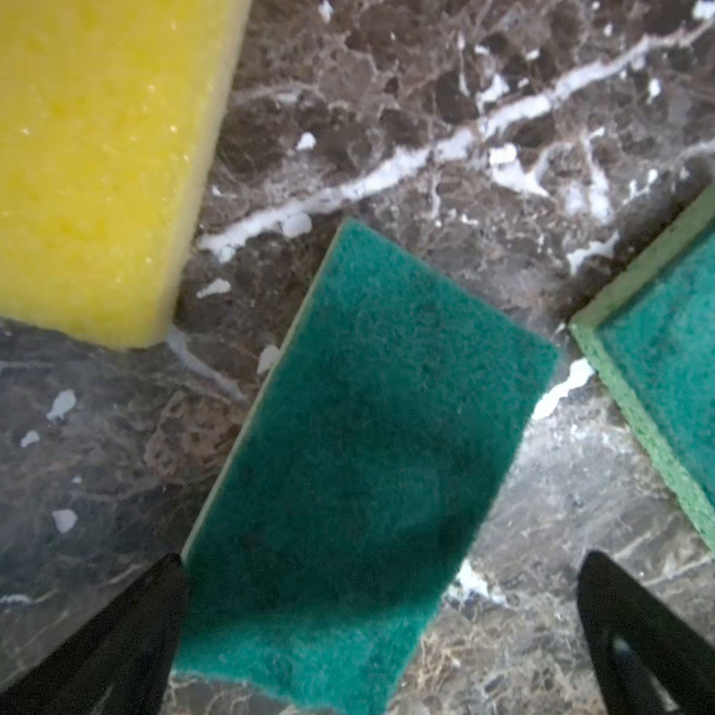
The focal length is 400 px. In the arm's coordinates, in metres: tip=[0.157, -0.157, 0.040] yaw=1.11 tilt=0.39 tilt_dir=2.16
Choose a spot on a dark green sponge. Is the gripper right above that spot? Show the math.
Dark green sponge: at (362, 463)
Going straight down, the gripper lands at: (365, 544)
Error right in the image ≈ 0.000 m
Error up in the image ≈ 0.021 m
Image right, in the arm's axes = (cos(yaw), sin(yaw)) = (cos(1.11), sin(1.11)) = (0.445, 0.896)
Image up, in the arm's axes = (-sin(yaw), cos(yaw)) = (-0.896, 0.445)
Move = error right * image right + error up * image up = 0.000 * (0.445, 0.896) + 0.021 * (-0.896, 0.445) = (-0.019, 0.009) m
New position = tip + move = (0.157, -0.157) + (-0.019, 0.009) = (0.138, -0.148) m
Distance to move = sqrt((-0.019)^2 + 0.009^2) = 0.021 m
Lined up (within 0.02 m)? 0.021 >= 0.02, so no
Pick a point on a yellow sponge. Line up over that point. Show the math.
Yellow sponge: at (3, 155)
Going straight down, the gripper lands at: (365, 544)
Error right in the image ≈ -0.073 m
Error up in the image ≈ 0.088 m
Image right, in the arm's axes = (cos(yaw), sin(yaw)) = (cos(1.11), sin(1.11)) = (0.445, 0.896)
Image up, in the arm's axes = (-sin(yaw), cos(yaw)) = (-0.896, 0.445)
Move = error right * image right + error up * image up = -0.073 * (0.445, 0.896) + 0.088 * (-0.896, 0.445) = (-0.111, -0.026) m
New position = tip + move = (0.157, -0.157) + (-0.111, -0.026) = (0.046, -0.183) m
Distance to move = sqrt((-0.111)^2 + (-0.026)^2) = 0.114 m
Lined up before moving (within 0.02 m)? 0.114 >= 0.02, so no
